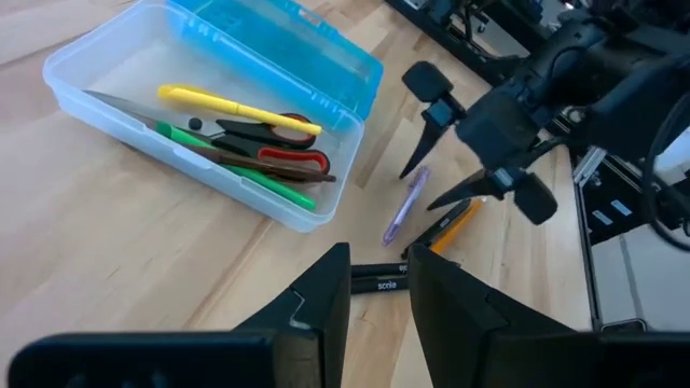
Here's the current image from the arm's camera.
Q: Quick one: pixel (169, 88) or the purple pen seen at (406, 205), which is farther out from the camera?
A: The purple pen seen at (406, 205) is the farther one.
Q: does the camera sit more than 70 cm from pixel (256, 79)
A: Nope
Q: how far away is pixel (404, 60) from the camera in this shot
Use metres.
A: Its depth is about 0.560 m.
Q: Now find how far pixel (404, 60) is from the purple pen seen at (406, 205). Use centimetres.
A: roughly 30.3 cm
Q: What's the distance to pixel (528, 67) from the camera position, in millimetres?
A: Maybe 284 mm.
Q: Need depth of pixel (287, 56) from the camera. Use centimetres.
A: It's roughly 41.3 cm from the lens.
